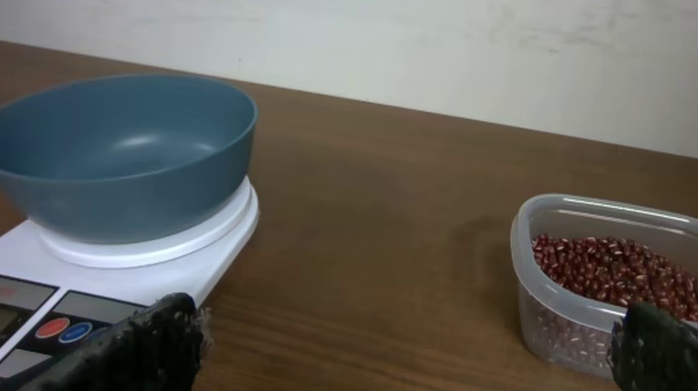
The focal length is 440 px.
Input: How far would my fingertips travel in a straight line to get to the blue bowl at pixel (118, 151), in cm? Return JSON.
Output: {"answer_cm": 37.0}
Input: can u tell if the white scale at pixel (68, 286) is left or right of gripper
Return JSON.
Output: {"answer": "left"}
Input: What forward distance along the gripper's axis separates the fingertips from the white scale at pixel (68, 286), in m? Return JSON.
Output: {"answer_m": 0.141}
